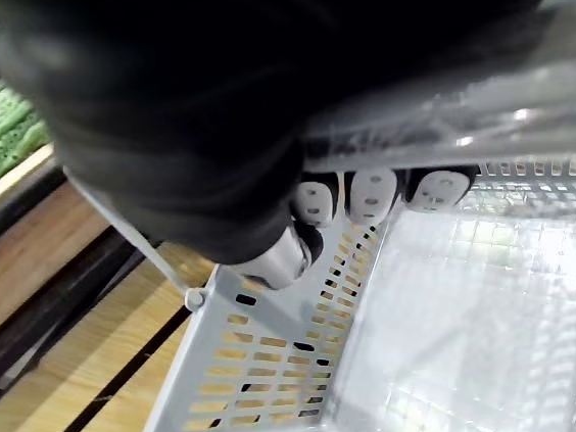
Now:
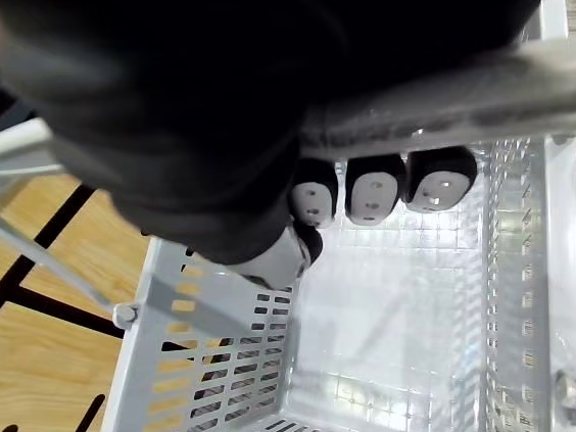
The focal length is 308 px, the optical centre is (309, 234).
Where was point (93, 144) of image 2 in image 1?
on the gripper
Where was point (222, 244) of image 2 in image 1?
on the gripper
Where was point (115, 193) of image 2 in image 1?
on the gripper
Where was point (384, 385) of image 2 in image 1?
out of view
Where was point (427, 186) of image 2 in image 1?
on the gripper
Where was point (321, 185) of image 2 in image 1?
on the gripper
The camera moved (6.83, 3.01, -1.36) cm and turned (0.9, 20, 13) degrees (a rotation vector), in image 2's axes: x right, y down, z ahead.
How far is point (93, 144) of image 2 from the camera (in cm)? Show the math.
In image 1: it moves with the camera, so can't triangulate
Depth by eye ≈ 5.1 cm
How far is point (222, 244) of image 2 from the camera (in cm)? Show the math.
In image 1: it moves with the camera, so can't triangulate
Depth by eye ≈ 7.5 cm
